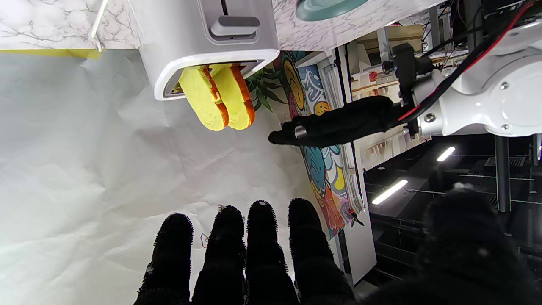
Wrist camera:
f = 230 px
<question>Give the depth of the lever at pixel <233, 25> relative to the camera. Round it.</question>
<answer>It's roughly 0.21 meters from the lens.</answer>
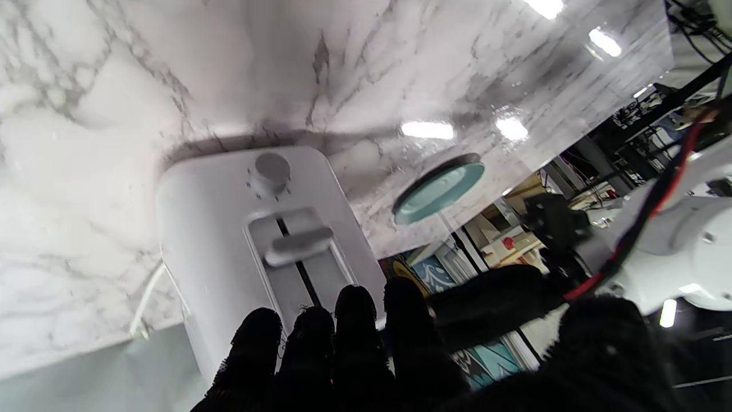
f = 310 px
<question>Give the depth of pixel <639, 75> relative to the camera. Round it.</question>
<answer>It's roughly 0.57 meters from the lens.</answer>
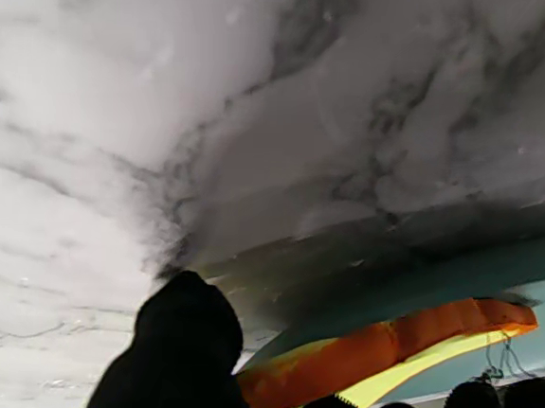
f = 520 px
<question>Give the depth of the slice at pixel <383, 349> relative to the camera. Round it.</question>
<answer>It's roughly 0.11 meters from the lens.</answer>
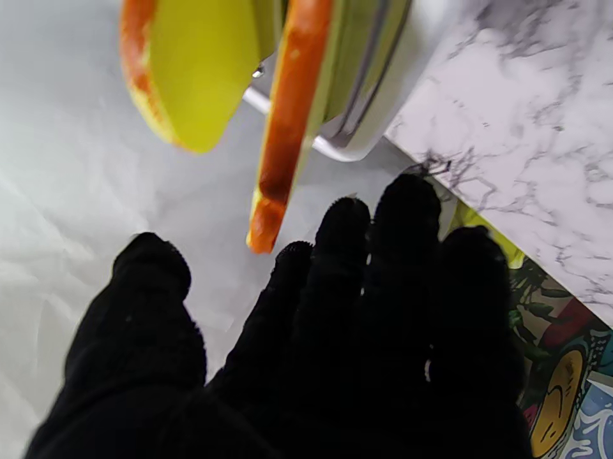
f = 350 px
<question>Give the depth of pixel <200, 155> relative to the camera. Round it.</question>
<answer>It's roughly 0.74 meters from the lens.</answer>
